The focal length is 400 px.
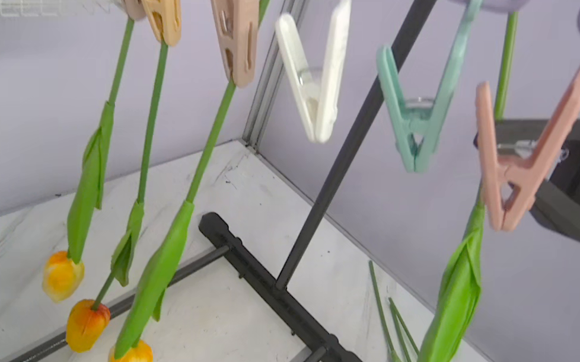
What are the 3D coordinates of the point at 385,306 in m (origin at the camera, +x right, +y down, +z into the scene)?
(0.142, 0.183, 0.636)

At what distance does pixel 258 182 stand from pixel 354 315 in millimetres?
287

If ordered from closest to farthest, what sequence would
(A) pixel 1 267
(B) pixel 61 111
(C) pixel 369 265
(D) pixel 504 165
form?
(D) pixel 504 165
(A) pixel 1 267
(B) pixel 61 111
(C) pixel 369 265

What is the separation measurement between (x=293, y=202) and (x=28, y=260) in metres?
0.44

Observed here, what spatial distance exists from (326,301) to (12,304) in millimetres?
411

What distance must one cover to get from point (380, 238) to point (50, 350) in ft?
1.85

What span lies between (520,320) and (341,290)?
27.8 centimetres

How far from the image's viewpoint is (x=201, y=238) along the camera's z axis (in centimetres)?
59.5

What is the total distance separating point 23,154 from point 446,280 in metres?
0.52

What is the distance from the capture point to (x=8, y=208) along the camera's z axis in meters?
0.52

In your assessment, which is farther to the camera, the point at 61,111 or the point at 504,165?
the point at 61,111

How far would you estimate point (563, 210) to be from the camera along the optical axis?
237mm

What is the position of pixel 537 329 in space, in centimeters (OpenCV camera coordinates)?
(36.6, 21.2, 64.7)

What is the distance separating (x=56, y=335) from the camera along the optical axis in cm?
40.8

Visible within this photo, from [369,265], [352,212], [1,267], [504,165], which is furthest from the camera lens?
[352,212]

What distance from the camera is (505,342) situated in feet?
2.23

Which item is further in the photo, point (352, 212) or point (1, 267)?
point (352, 212)

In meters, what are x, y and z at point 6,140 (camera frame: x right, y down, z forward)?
(-0.361, -0.048, 0.467)

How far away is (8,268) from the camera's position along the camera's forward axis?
0.44 m

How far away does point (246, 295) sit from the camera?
0.55 m

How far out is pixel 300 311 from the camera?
1.739 feet

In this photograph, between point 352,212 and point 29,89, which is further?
point 352,212

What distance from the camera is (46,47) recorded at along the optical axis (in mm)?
449
